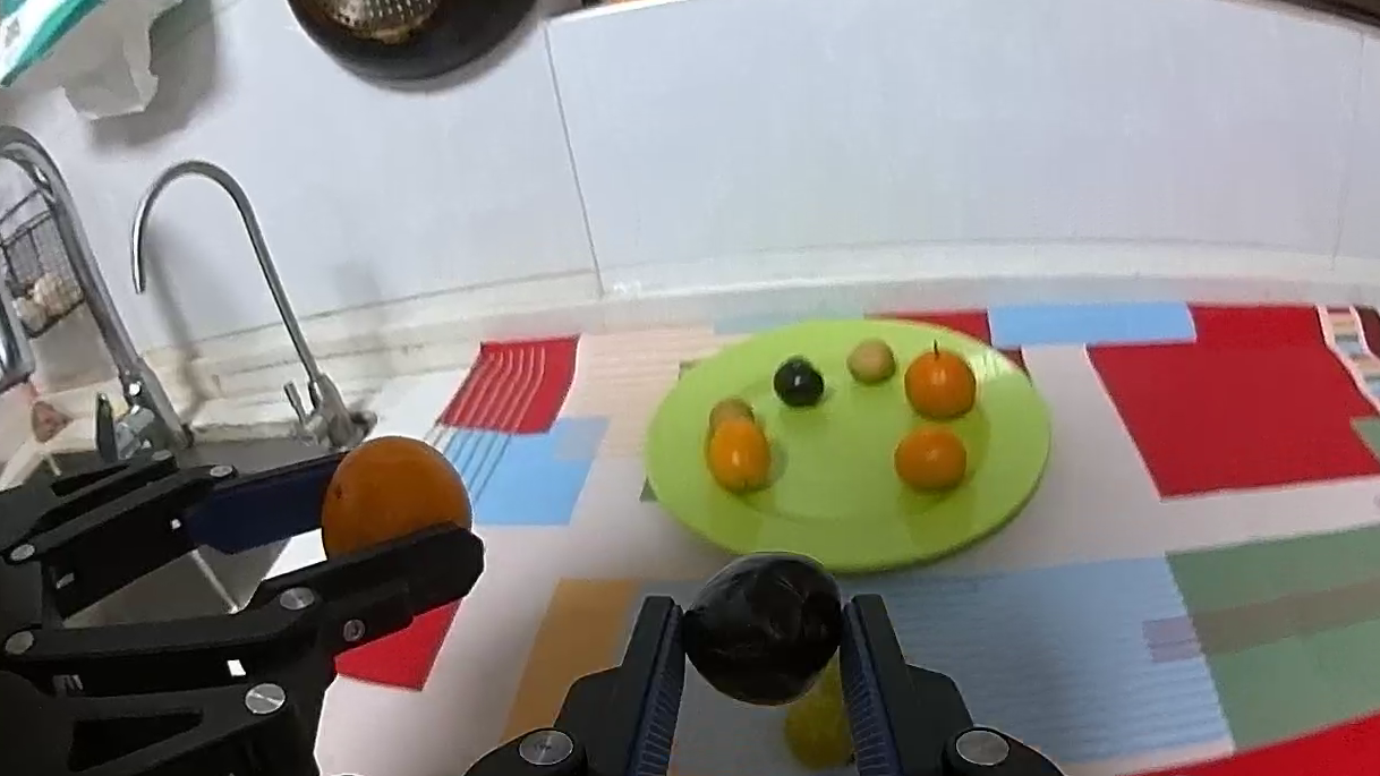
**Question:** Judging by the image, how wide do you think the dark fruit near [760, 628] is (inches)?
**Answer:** It measures about 0.9 in.

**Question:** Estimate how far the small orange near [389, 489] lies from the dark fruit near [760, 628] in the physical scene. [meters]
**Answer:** That's roughly 0.088 m.

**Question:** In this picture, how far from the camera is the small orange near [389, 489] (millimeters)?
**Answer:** 136 mm, roughly.

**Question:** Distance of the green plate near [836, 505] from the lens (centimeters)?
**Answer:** I'd estimate 34.3 cm.

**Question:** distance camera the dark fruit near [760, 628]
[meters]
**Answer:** Maybe 0.106 m.

